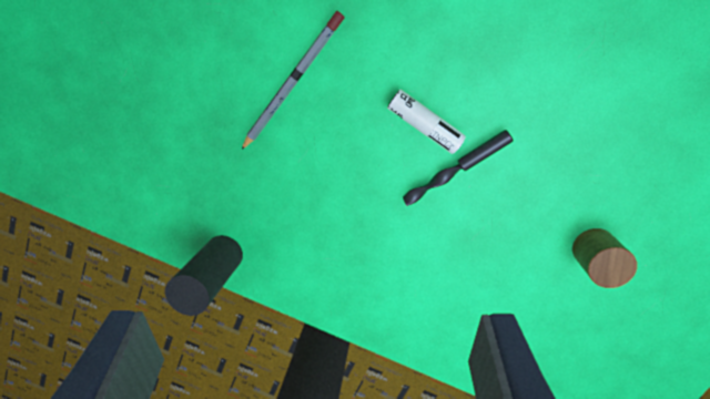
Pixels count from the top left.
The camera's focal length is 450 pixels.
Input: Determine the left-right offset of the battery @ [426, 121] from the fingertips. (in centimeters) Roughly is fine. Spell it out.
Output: right: seven centimetres
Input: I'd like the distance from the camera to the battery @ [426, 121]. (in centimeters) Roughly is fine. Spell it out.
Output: thirty-five centimetres
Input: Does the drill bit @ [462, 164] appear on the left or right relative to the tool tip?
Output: right
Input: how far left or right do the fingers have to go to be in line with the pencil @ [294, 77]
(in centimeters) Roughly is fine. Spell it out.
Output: left: four centimetres
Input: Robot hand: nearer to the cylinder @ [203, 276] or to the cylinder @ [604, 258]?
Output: the cylinder @ [203, 276]
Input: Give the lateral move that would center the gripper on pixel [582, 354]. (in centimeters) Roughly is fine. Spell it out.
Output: right: twenty-three centimetres
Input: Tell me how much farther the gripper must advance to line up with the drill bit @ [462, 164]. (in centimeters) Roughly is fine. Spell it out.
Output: twenty-four centimetres
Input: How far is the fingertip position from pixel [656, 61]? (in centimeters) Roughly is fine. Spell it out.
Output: thirty-five centimetres
